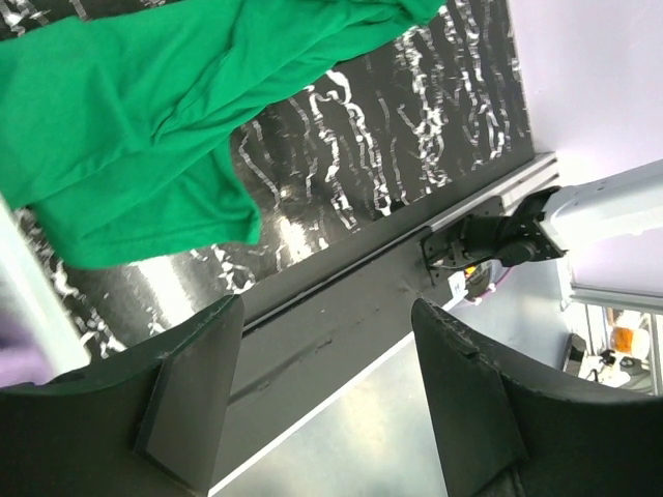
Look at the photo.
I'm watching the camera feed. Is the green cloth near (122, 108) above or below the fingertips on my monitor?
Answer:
above
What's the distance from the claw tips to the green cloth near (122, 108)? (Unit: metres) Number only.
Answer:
0.248
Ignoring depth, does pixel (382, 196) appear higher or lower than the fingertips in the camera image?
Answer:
higher
